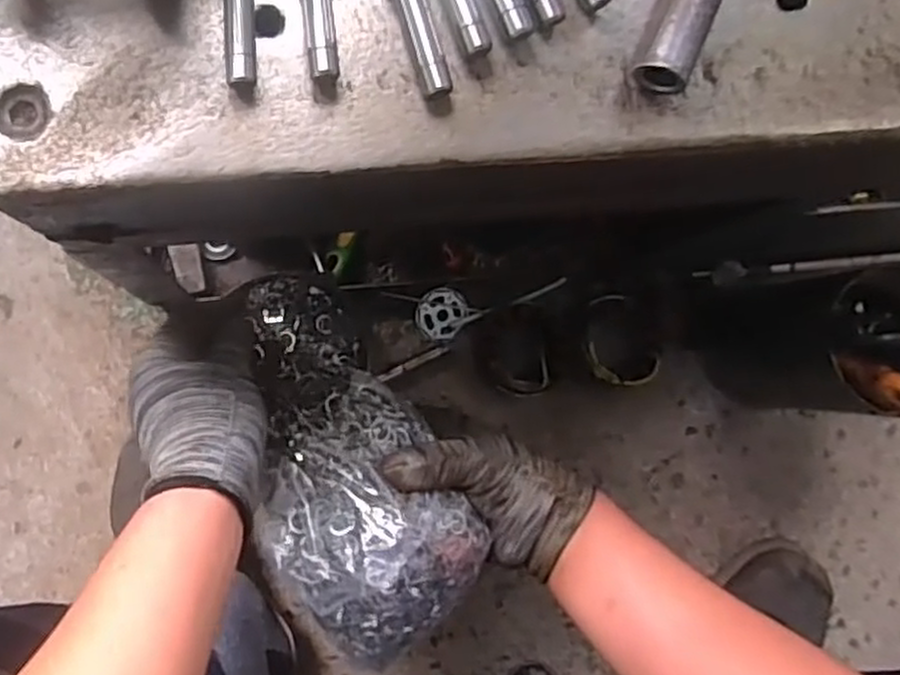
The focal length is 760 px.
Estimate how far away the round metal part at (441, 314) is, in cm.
73.7
